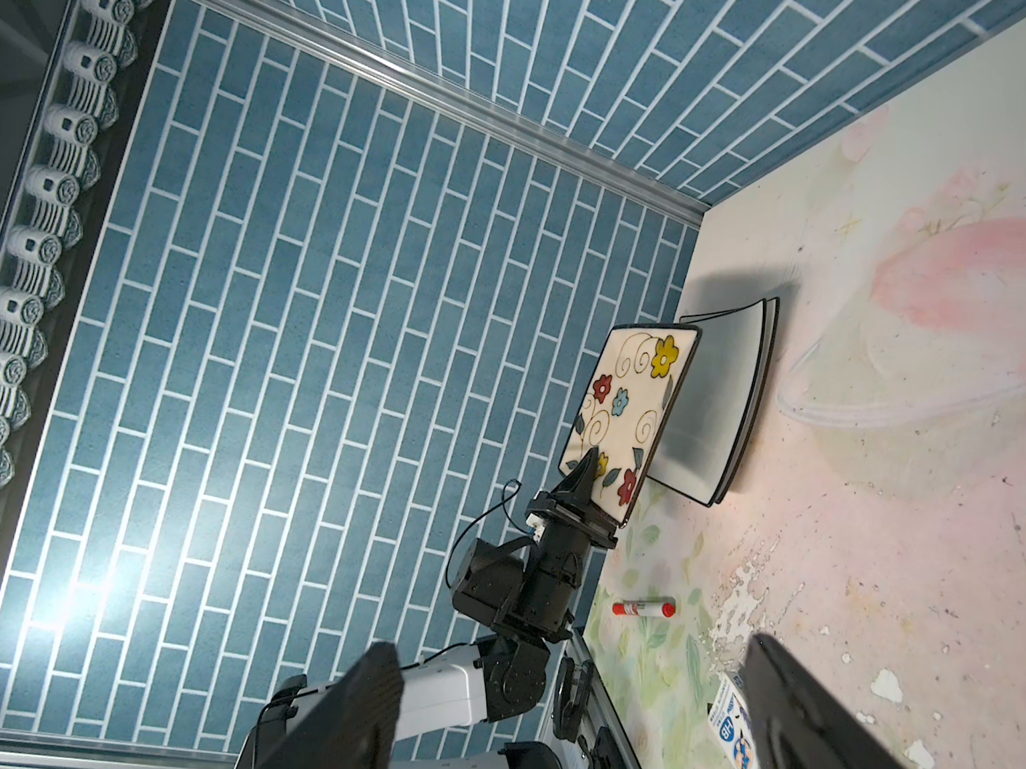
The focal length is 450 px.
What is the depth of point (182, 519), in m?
0.666
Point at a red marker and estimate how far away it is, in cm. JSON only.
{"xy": [627, 607], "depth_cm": 62.9}
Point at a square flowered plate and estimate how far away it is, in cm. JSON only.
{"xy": [636, 379], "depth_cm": 52.6}
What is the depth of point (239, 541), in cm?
68.6
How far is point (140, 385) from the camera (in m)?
0.642
